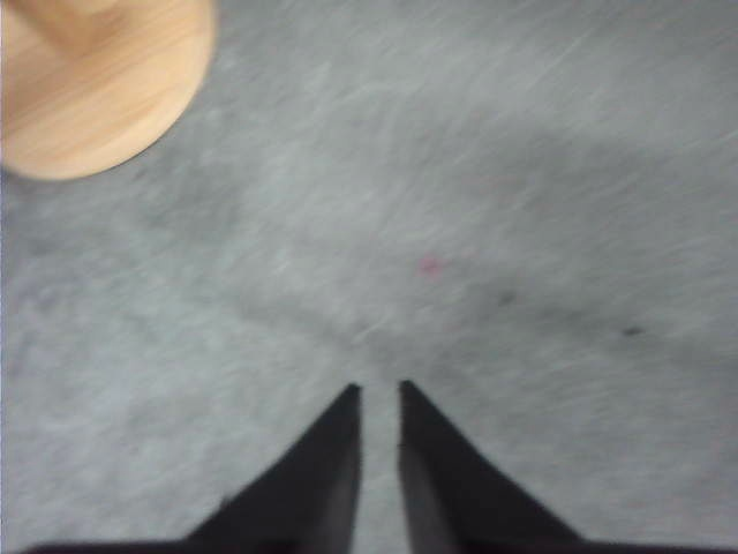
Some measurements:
Estimate the camera's range to the spot at pixel (300, 66).
A. 54.7 cm
B. 13.8 cm
C. 27.5 cm
-> C.
I'm trying to tell which is farther from the camera, the spot at pixel (678, 233) or the spot at pixel (138, 62).
A. the spot at pixel (678, 233)
B. the spot at pixel (138, 62)
-> B.
If you measured straight from the spot at pixel (678, 233) to the spot at pixel (368, 133) with a ruler, what would you get?
A. 14.9 cm
B. 8.3 cm
-> A.
How far off is the spot at pixel (374, 412) from whoever took this picture?
A. 45.3 cm
B. 22.9 cm
C. 11.6 cm
D. 5.9 cm
-> B.
